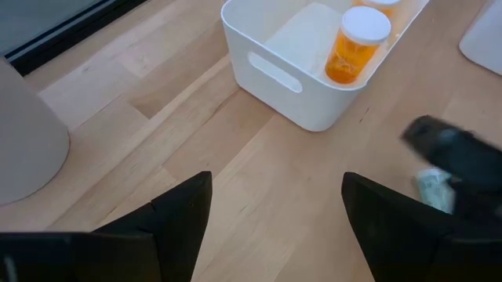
In this image, how far are the gripper's fingertips from the white bin at 302,74? Answer in inches.
4 in
